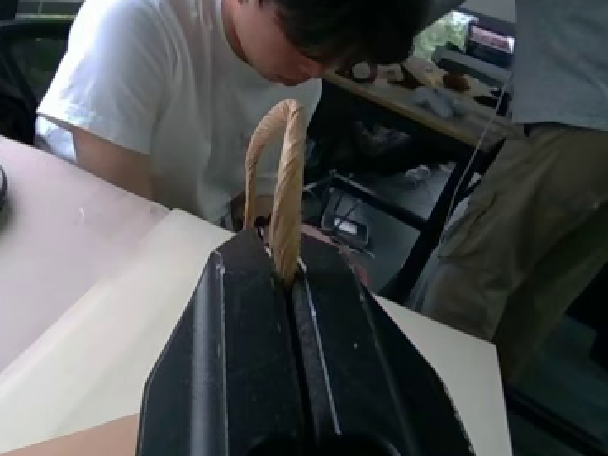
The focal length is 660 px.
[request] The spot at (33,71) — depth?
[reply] around 35.8 in
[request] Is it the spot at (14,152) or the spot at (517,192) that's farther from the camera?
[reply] the spot at (517,192)
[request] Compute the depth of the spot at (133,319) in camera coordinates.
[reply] around 20.2 in
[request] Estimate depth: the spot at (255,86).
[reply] around 32.8 in
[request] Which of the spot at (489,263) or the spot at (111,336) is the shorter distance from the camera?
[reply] the spot at (111,336)
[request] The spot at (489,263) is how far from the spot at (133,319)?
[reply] around 37.2 in
